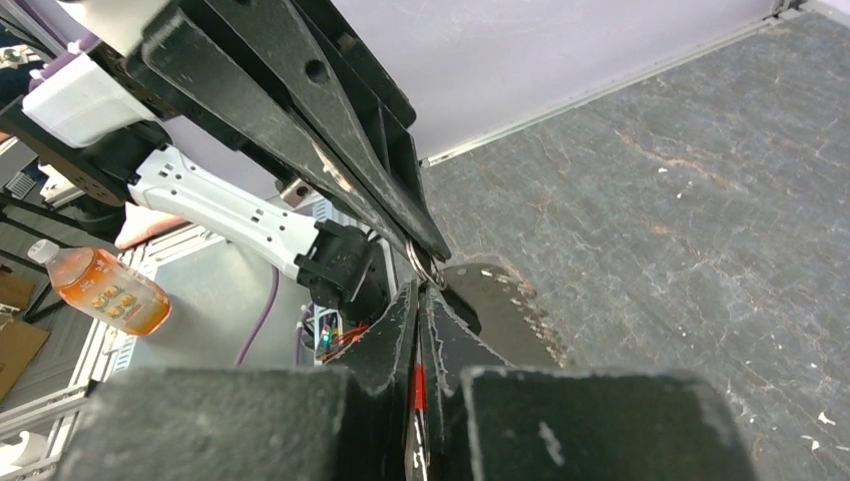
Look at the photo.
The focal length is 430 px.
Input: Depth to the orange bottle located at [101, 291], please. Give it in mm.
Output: Looks like 626 millimetres.
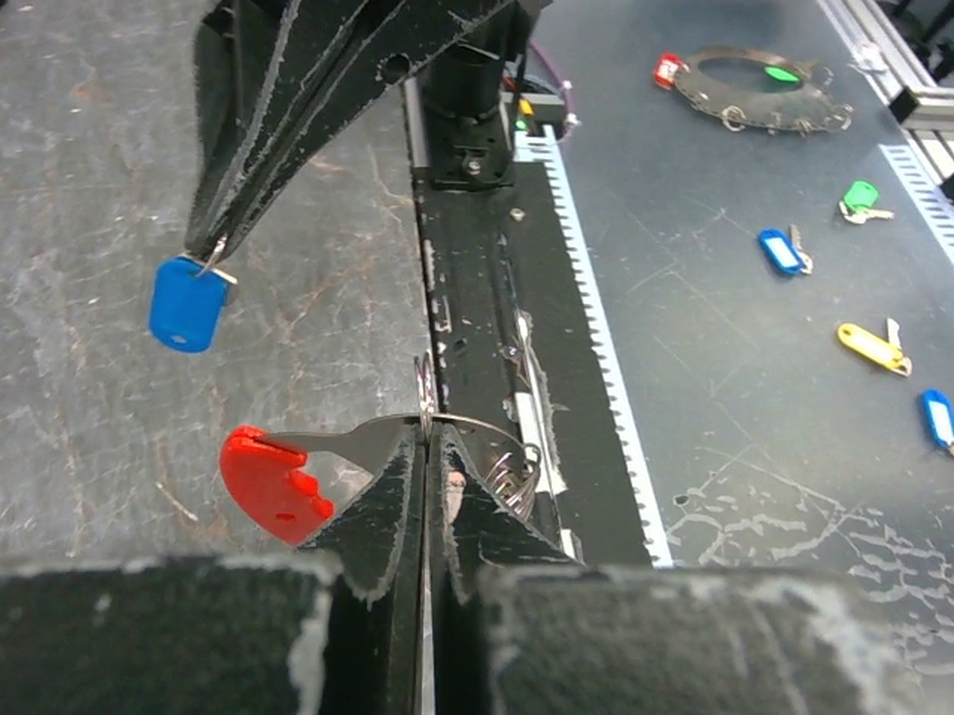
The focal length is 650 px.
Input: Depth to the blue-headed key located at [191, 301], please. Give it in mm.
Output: Looks like 195 millimetres.
